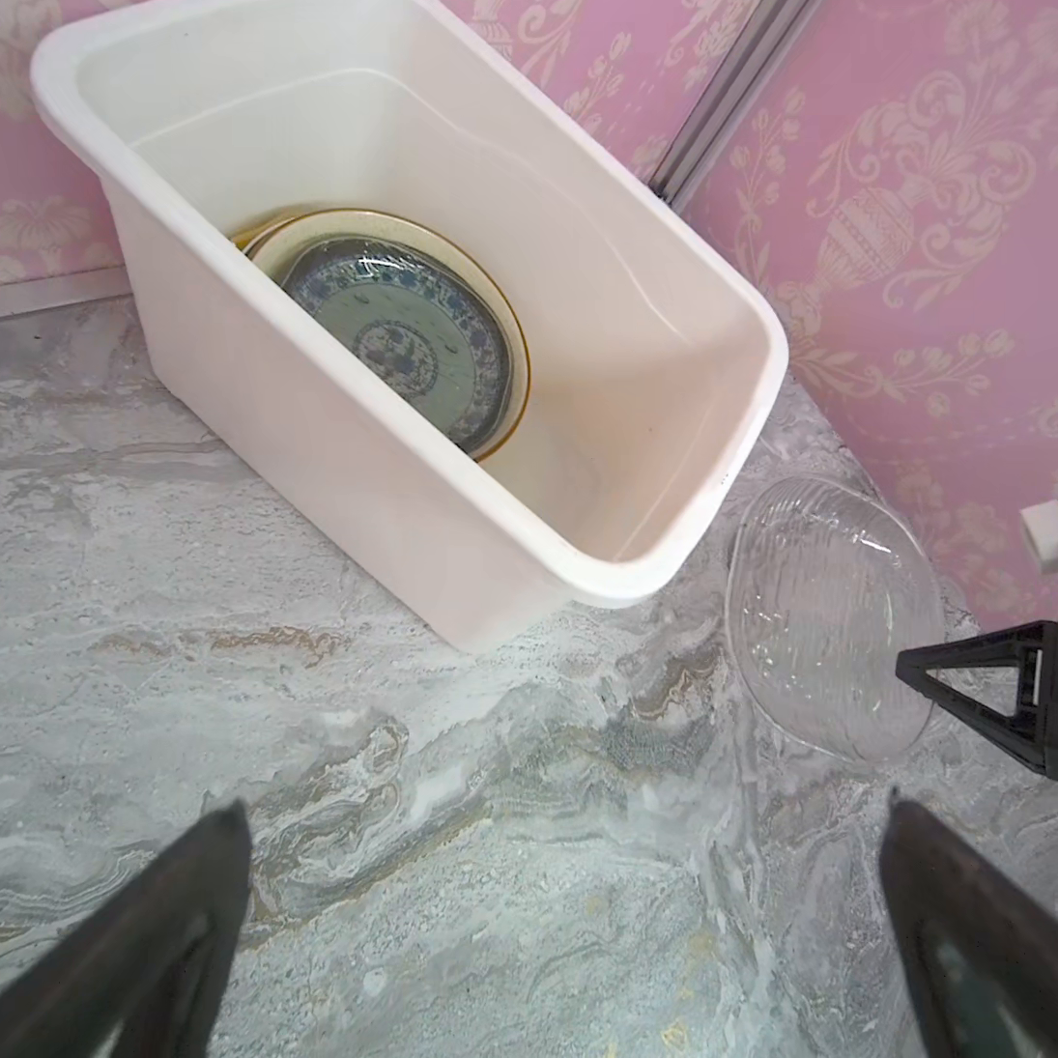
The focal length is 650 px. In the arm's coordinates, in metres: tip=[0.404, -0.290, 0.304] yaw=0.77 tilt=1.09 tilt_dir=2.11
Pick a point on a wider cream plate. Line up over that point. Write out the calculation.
Wider cream plate: pixel (349, 228)
Where the gripper would land: (314, 899)
Offset right in the picture ~ -0.055 m, after correcting for the viewing angle (in raw pixels, the point is right of the landing spot)
Offset up in the picture ~ 0.339 m
Picture right, in the arm's axes = (cos(yaw), sin(yaw)) = (cos(0.77), sin(0.77)) = (0.718, 0.696)
Picture up, in the arm's axes = (-sin(yaw), cos(yaw)) = (-0.696, 0.718)
Move = offset right * picture right + offset up * picture up = -0.055 * (0.718, 0.696) + 0.339 * (-0.696, 0.718) = (-0.275, 0.205) m
Goal = tip + move = (0.404, -0.290) + (-0.275, 0.205) = (0.129, -0.085) m
Length of the move = sqrt((-0.275)**2 + 0.205**2) = 0.343 m
Already lined up (within 0.02 m)? 0.343 >= 0.02, so no
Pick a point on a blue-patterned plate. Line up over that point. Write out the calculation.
Blue-patterned plate: pixel (397, 341)
Where the gripper would land: (314, 899)
Offset right in the picture ~ -0.011 m, after correcting for the viewing angle (in raw pixels, the point is right of the landing spot)
Offset up in the picture ~ 0.283 m
Picture right, in the arm's axes = (cos(yaw), sin(yaw)) = (cos(0.77), sin(0.77)) = (0.718, 0.696)
Picture up, in the arm's axes = (-sin(yaw), cos(yaw)) = (-0.696, 0.718)
Move = offset right * picture right + offset up * picture up = -0.011 * (0.718, 0.696) + 0.283 * (-0.696, 0.718) = (-0.205, 0.196) m
Goal = tip + move = (0.404, -0.290) + (-0.205, 0.196) = (0.199, -0.094) m
Length of the move = sqrt((-0.205)**2 + 0.196**2) = 0.284 m
Already lined up (within 0.02 m)? 0.284 >= 0.02, so no
